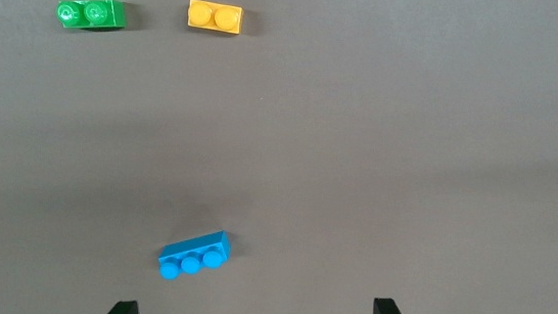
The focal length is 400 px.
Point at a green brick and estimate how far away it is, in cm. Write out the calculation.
Position in the image: (92, 13)
Endpoints: (91, 0), (91, 28)
Apparent size = 28 − 0 = 28 px
Actual size ≈ 3.1 cm
Depth = focal length × actual size / apparent size = 400 × 3.1 / 28 = 44.3 cm
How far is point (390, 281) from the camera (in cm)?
63.5
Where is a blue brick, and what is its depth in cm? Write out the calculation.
Position in the image: (190, 255)
Endpoints: (160, 264), (229, 246)
Apparent size = √((229 − 160)² + (264 − 246)²) = 71 px
Actual size ≈ 9.9 cm
Depth = focal length × actual size / apparent size = 400 × 9.9 / 71 = 55.8 cm
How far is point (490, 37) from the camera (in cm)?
53.5
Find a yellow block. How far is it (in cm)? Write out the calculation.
Position in the image: (205, 14)
Endpoints: (188, 12), (240, 20)
Apparent size = √((240 − 188)² + (20 − 12)²) = 53 px
Actual size ≈ 6.2 cm
Depth = focal length × actual size / apparent size = 400 × 6.2 / 53 = 46.8 cm
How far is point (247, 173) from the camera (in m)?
0.57
